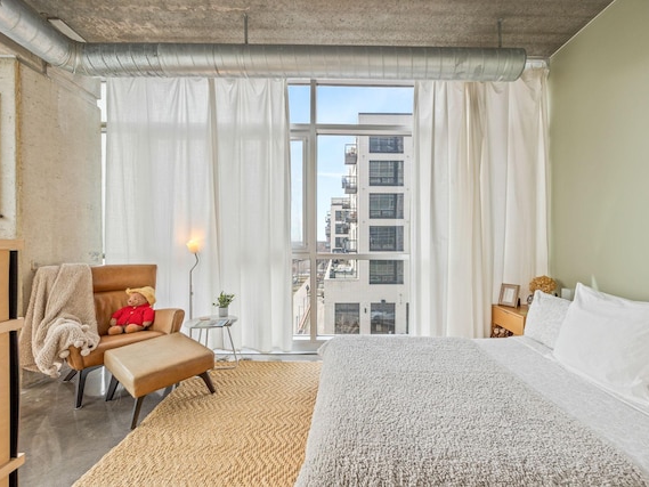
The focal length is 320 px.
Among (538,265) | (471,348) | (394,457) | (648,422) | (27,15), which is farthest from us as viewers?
(538,265)

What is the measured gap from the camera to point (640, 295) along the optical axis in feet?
6.60

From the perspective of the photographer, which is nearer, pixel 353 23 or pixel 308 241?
pixel 353 23

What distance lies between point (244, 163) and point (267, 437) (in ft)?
7.91

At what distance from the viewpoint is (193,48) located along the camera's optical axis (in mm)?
2642

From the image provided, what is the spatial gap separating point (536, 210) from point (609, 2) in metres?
1.65

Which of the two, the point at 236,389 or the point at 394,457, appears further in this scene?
the point at 236,389

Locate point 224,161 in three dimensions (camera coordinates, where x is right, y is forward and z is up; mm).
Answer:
(-1002, 3311, 829)

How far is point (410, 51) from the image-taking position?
2.58m

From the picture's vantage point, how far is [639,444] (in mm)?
1090

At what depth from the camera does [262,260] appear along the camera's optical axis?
328 centimetres

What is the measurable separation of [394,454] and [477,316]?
2.42 meters

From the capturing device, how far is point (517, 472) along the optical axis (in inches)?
36.5

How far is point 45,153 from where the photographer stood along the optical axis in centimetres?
291

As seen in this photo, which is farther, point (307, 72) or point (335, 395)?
point (307, 72)

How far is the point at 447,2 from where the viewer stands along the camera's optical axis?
2365 mm

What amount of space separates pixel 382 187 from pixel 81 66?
282 centimetres

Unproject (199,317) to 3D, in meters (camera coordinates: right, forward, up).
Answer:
(-1.18, 3.13, -0.70)

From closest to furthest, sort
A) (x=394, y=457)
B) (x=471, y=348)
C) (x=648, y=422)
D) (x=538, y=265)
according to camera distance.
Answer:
(x=394, y=457), (x=648, y=422), (x=471, y=348), (x=538, y=265)

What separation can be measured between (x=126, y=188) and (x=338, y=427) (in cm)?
319

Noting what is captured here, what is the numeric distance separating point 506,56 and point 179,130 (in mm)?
3049

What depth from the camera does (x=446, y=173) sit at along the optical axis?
3144 mm

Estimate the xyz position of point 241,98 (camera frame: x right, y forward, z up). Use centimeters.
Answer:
(-82, 327, 145)
